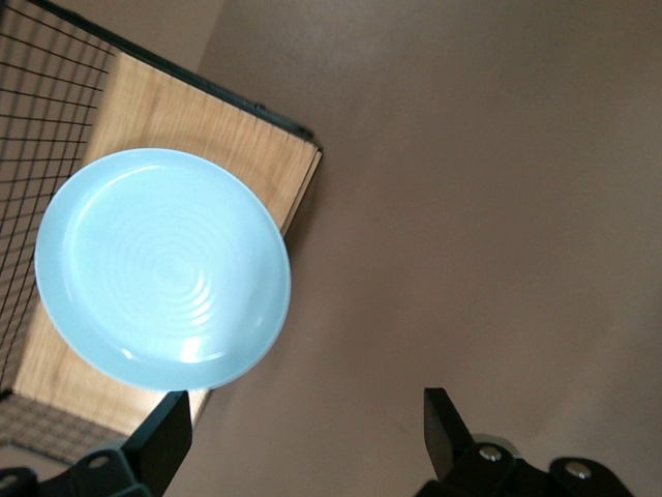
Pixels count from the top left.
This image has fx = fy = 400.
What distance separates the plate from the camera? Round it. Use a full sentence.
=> The estimated depth of the plate from the camera is 29 cm.
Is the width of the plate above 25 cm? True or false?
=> false
